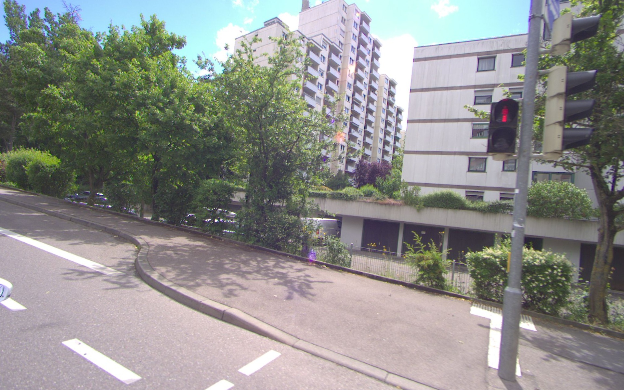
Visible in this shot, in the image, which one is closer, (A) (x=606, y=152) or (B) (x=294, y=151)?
(A) (x=606, y=152)

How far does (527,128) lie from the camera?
3.26m

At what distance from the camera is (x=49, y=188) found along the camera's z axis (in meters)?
16.4

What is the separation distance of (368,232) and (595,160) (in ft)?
55.1

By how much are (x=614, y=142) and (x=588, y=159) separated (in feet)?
5.17

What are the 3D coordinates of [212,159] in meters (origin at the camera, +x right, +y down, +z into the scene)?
(-3.40, -1.42, 10.79)

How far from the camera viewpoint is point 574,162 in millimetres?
5770

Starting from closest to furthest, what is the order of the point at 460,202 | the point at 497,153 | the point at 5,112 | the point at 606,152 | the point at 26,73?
the point at 497,153 < the point at 606,152 < the point at 26,73 < the point at 460,202 < the point at 5,112

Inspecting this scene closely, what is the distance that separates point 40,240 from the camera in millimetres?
6790

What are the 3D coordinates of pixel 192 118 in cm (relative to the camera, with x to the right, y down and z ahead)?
(-378, -255, 998)

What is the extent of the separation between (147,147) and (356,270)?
9.76 metres

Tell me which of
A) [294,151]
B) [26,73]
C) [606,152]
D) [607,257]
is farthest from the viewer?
[26,73]

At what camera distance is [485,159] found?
2665cm

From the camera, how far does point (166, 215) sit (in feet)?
36.1

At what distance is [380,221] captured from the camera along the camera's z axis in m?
21.8

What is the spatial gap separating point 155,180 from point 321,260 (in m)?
7.77

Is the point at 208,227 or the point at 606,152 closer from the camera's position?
the point at 606,152

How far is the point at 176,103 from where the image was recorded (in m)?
9.45

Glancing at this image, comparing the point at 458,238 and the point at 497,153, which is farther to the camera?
the point at 458,238

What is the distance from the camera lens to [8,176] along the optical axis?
58.1 ft

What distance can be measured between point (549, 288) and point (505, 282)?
638 mm

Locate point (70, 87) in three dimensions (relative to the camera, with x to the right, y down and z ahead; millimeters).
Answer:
(-8699, -4011, 11493)

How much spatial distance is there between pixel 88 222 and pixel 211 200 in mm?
3580
